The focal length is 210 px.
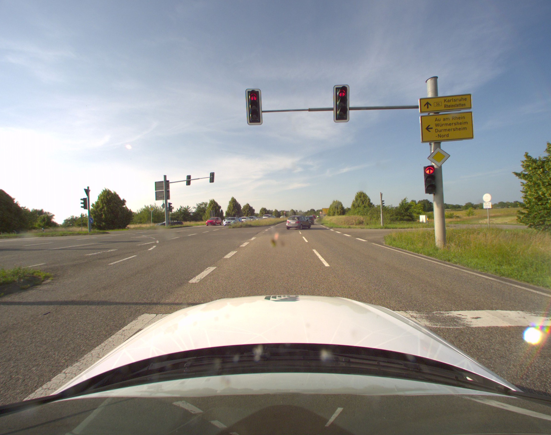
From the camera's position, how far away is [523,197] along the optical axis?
12121 millimetres

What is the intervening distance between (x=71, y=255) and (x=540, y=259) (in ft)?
50.7

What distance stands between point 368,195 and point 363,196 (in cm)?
109

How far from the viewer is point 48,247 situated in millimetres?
11641

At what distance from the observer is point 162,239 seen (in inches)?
586

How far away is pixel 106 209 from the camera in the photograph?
37755 mm

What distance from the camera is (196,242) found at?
12.6 meters

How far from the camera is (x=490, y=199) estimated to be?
1464 centimetres

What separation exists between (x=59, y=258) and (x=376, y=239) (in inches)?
617

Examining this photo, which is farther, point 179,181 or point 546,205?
point 179,181

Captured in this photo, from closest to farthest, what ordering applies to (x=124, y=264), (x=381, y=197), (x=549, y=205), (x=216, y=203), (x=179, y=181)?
(x=124, y=264) < (x=549, y=205) < (x=381, y=197) < (x=179, y=181) < (x=216, y=203)

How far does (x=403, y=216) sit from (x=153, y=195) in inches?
1388

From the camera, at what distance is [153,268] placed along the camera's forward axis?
20.7 feet

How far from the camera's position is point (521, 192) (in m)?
12.0

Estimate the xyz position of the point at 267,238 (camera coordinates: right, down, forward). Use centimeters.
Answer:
(-54, 142, 1418)

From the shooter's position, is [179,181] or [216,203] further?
[216,203]

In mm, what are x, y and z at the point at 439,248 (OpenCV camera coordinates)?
(6449, 1189, 8134)

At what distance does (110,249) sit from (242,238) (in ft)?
23.6

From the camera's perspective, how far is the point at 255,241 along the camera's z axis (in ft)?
42.4

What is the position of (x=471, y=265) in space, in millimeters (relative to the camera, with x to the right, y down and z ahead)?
(5619, 1358, 5920)

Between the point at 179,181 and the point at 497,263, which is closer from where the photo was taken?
the point at 497,263

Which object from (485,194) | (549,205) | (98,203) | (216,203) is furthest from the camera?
(216,203)

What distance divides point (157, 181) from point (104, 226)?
55.8 feet
